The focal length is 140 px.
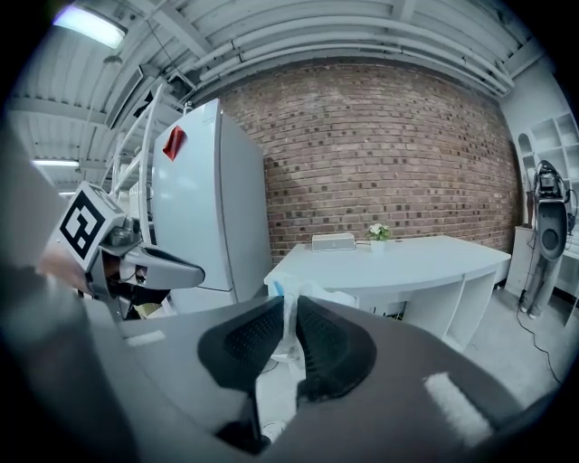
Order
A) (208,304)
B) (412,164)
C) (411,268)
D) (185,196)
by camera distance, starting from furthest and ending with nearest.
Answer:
1. (412,164)
2. (208,304)
3. (185,196)
4. (411,268)

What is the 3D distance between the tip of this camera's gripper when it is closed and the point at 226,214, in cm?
50.3

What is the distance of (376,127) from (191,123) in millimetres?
1171

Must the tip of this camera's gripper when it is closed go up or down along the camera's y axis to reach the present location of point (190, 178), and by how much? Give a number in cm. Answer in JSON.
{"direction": "up", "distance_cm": 26.7}

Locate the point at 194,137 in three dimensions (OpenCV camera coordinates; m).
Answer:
(-0.406, -0.396, 0.438)

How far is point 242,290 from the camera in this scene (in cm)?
59.0

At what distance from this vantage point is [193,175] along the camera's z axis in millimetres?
460

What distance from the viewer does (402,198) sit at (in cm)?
81.0

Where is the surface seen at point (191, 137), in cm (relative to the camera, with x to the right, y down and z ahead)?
(-43.0, -40.4, 44.1)

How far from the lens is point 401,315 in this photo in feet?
2.643

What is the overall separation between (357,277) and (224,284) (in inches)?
19.89

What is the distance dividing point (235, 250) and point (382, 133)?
123.8 cm

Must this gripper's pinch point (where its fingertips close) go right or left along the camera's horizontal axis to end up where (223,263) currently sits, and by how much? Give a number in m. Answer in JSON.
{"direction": "left", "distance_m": 0.252}

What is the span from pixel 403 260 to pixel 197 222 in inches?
34.76

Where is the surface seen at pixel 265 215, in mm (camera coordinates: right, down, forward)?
(-181, -106, 944)

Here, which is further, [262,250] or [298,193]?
[298,193]

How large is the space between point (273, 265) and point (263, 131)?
3.661 ft

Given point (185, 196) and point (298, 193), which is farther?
point (298, 193)

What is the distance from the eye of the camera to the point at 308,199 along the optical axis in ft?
3.181

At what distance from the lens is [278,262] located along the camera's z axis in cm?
109.1

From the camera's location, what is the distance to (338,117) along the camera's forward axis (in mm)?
829

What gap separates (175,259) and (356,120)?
126.4 centimetres

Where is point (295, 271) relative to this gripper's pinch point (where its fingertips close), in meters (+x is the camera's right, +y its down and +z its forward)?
(0.023, 0.112, 0.431)

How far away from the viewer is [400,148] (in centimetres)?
75.9

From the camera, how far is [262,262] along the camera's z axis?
2.810 feet

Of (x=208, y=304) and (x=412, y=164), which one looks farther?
(x=412, y=164)

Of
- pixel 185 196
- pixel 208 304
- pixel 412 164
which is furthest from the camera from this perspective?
pixel 412 164
